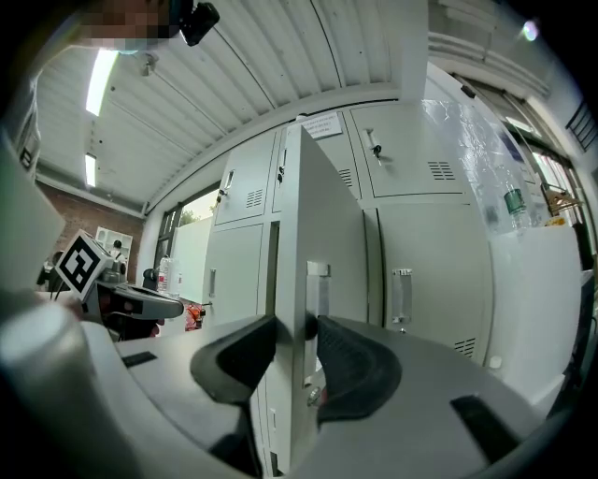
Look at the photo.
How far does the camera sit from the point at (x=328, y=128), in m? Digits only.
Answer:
0.412
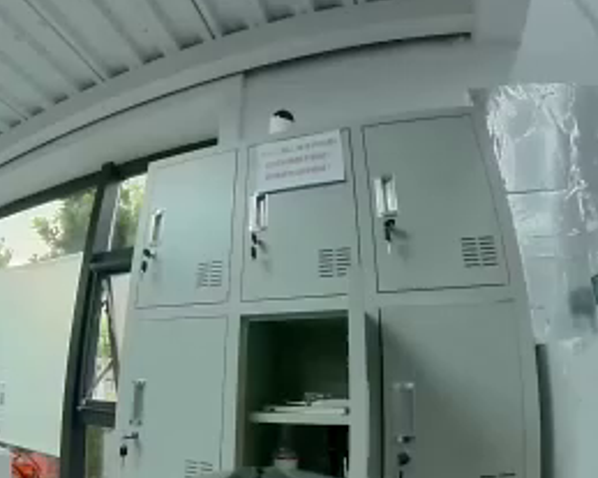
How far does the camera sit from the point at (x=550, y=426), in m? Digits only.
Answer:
0.494
